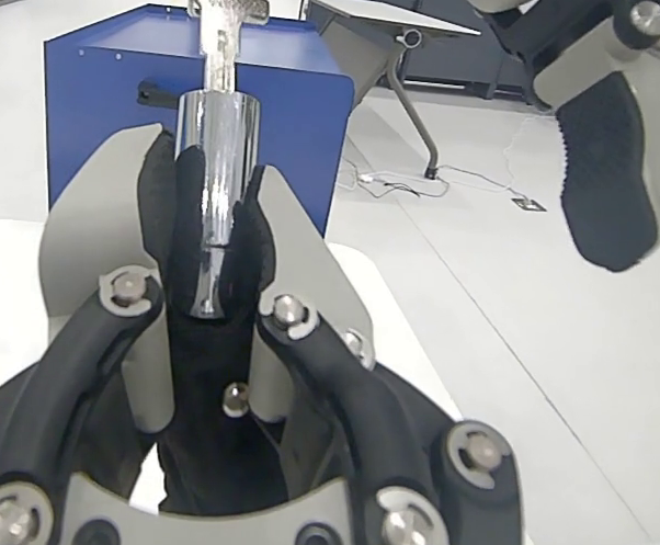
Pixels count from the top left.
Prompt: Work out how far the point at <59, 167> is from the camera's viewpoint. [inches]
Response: 25.8 inches.

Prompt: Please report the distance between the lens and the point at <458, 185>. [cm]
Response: Around 277.0 centimetres.

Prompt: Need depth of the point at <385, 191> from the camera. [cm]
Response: Depth: 255.6 centimetres.

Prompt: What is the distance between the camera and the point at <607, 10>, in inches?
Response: It's roughly 4.9 inches from the lens.

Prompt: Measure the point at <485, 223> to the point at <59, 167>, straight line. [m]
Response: That's roughly 2.056 metres.

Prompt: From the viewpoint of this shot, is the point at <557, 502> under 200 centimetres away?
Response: Yep.

